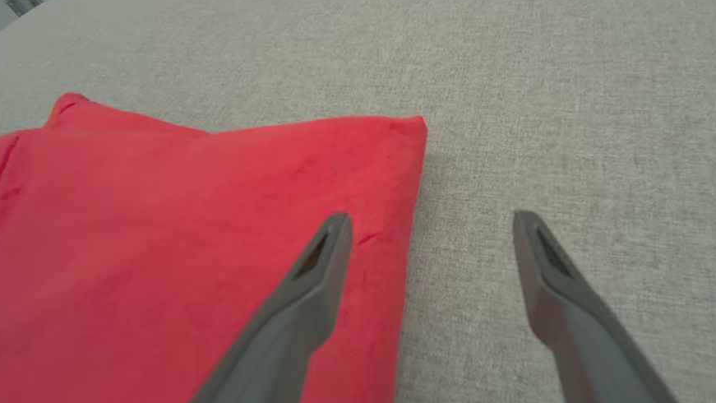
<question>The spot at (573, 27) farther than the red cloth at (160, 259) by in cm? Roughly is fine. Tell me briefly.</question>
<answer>My estimate is 5 centimetres.</answer>
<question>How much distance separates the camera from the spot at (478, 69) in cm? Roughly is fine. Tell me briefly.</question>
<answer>Roughly 20 centimetres.</answer>
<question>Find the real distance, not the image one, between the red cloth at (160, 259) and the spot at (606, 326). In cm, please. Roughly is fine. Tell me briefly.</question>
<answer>~14 centimetres</answer>
